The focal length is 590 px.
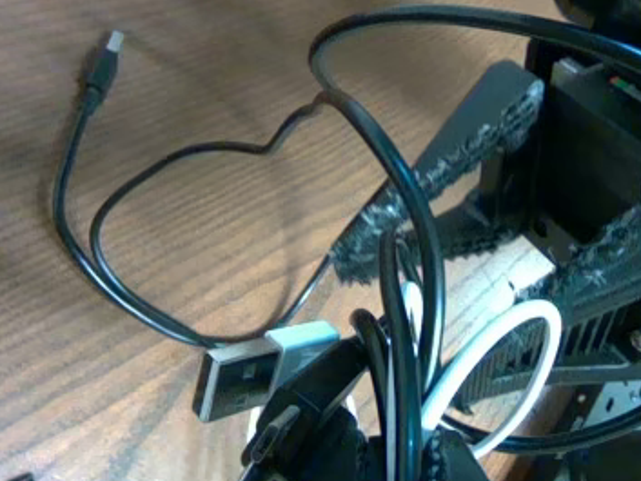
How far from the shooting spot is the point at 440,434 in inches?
3.43

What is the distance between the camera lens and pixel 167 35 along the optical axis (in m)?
0.315

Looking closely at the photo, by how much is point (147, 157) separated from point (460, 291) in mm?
219

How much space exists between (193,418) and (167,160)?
0.121 m

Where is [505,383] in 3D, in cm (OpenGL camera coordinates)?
(4.7, -3.6, -14.3)

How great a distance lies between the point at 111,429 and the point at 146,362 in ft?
0.099

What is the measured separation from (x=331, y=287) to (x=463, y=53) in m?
0.255

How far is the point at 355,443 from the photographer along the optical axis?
0.276ft

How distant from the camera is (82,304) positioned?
0.845 ft

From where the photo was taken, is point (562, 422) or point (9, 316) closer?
point (9, 316)

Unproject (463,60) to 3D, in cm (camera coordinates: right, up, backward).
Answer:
(11.8, 14.7, -47.4)

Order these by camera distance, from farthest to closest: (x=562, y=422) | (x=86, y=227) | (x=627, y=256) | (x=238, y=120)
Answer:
(x=562, y=422)
(x=238, y=120)
(x=86, y=227)
(x=627, y=256)

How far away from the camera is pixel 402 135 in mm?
405

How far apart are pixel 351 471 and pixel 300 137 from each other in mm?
290

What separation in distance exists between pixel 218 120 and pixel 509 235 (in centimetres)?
18.0

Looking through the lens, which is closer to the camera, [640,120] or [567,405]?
[640,120]

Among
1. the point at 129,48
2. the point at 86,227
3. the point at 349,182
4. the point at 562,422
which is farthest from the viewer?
the point at 562,422

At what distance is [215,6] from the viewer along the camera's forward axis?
33.7 cm

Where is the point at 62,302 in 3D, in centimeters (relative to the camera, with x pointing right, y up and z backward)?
(-10.2, -2.5, -25.3)

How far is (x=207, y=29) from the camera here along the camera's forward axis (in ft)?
1.085

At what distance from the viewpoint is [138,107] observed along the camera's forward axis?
295mm

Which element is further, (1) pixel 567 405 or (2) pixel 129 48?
(1) pixel 567 405

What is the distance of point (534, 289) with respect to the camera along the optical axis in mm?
137
